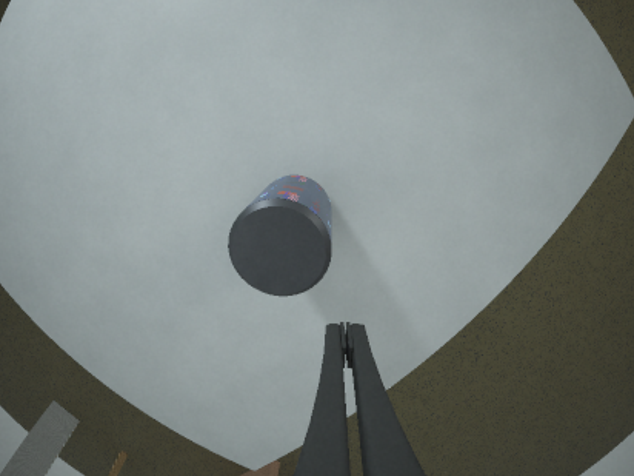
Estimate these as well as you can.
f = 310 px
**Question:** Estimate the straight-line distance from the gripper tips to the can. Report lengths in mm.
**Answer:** 98 mm

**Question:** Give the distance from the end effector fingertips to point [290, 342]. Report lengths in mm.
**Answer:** 271 mm

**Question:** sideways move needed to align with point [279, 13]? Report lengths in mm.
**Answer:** Left by 52 mm

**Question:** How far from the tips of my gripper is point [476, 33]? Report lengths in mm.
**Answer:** 312 mm

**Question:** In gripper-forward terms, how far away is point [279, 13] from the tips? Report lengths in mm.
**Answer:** 197 mm

